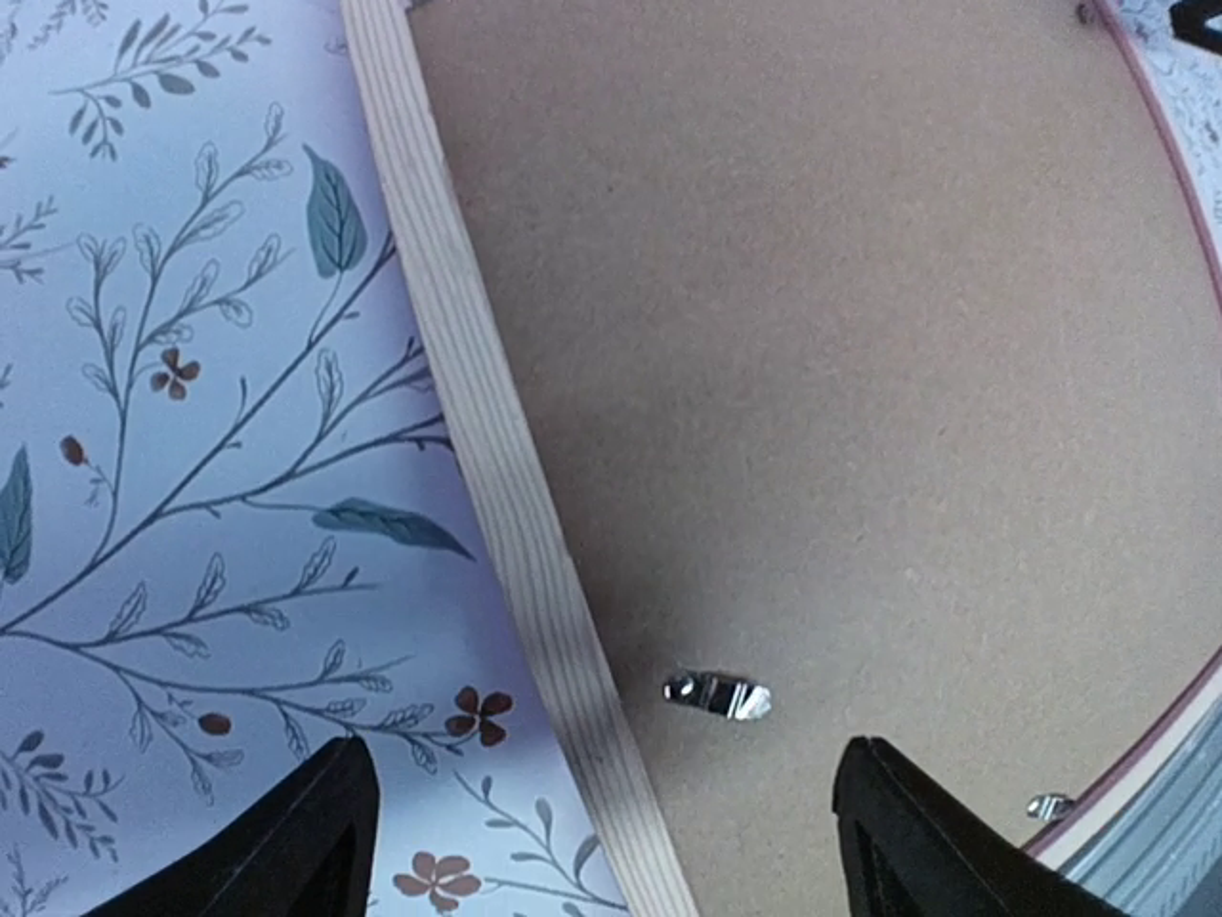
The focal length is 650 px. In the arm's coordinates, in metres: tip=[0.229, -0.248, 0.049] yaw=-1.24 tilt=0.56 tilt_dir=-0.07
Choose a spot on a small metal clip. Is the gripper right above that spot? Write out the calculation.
Small metal clip: pixel (728, 696)
Going straight down, the gripper lands at: (576, 726)
Offset right in the image ≈ 0.034 m
Offset up in the image ≈ 0.001 m
Image right, in the arm's axes = (cos(yaw), sin(yaw)) = (cos(-1.24), sin(-1.24)) = (0.325, -0.946)
Image up, in the arm's axes = (-sin(yaw), cos(yaw)) = (0.946, 0.325)
Move = offset right · image right + offset up · image up = 0.034 · (0.325, -0.946) + 0.001 · (0.946, 0.325) = (0.012, -0.032) m
New position = tip + move = (0.229, -0.248) + (0.012, -0.032) = (0.241, -0.280) m
Length of the move = √(0.012² + (-0.032)²) = 0.034 m
Lined up (within 0.02 m)? 0.034 ≥ 0.02, so no
